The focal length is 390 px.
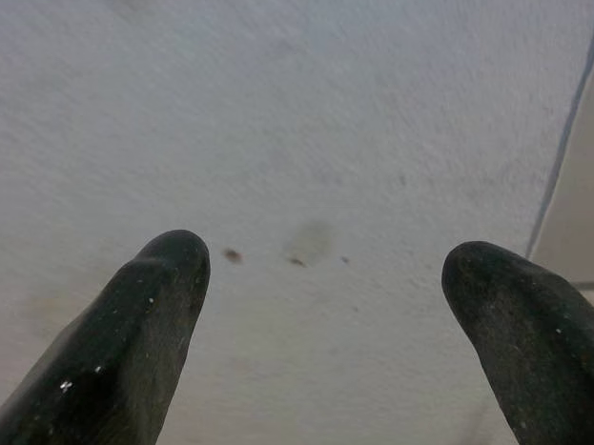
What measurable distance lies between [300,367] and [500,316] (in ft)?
0.54

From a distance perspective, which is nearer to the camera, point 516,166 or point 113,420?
point 113,420

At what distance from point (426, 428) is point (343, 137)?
0.681ft

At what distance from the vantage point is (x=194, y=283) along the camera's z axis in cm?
8.8

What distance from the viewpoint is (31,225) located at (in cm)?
16.9

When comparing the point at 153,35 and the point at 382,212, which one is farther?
the point at 382,212

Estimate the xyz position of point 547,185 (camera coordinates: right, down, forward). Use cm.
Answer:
(14.7, -2.2, 22.5)

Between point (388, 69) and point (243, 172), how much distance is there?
3.33 inches

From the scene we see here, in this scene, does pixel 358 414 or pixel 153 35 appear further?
pixel 358 414

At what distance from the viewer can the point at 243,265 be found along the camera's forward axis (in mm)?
197

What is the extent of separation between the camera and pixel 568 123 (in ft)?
0.70

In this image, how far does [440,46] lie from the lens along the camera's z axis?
18.5 cm

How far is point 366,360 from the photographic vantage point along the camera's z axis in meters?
0.23

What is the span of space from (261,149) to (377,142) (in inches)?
2.28

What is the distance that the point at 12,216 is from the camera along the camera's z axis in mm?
166

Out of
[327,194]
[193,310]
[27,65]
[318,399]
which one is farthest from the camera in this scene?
[318,399]

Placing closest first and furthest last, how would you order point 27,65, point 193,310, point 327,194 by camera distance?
point 193,310, point 27,65, point 327,194

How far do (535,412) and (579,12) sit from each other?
21.7 centimetres

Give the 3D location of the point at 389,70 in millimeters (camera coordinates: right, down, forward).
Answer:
(44, -72, 183)

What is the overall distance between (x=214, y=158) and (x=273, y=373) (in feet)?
0.41

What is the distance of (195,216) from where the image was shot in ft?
0.60

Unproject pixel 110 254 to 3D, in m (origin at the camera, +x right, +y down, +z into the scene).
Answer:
(-0.087, 0.015, 0.180)

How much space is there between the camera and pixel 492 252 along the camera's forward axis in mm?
89
